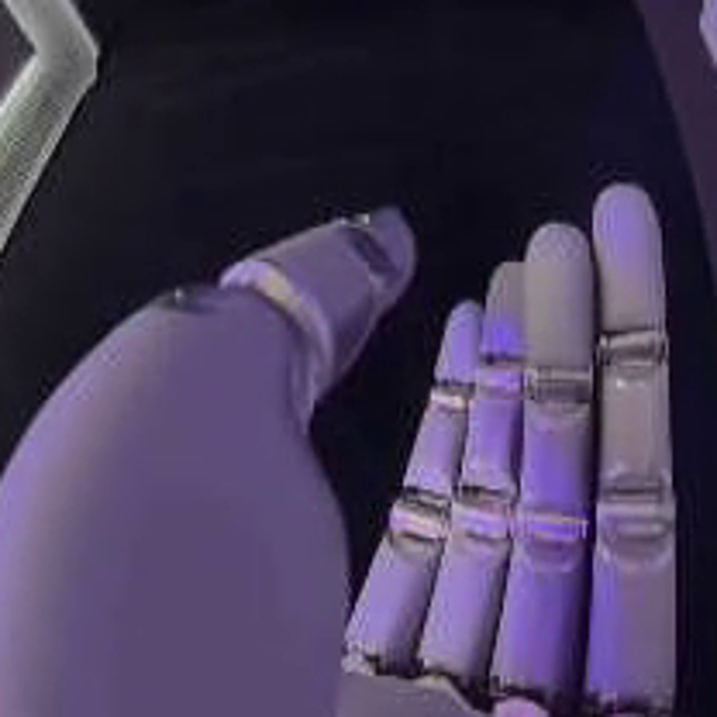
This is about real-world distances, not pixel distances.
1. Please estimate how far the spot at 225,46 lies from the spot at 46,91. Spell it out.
eight hundred thirty-nine millimetres
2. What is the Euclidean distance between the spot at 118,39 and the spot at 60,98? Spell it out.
two hundred eighty-one millimetres
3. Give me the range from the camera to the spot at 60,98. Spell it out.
one thousand four hundred twenty-eight millimetres
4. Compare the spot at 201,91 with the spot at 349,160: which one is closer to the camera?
the spot at 349,160
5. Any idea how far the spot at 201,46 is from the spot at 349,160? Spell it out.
seven hundred seven millimetres
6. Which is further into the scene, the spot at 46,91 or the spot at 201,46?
the spot at 46,91
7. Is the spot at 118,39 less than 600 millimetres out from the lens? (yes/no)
no
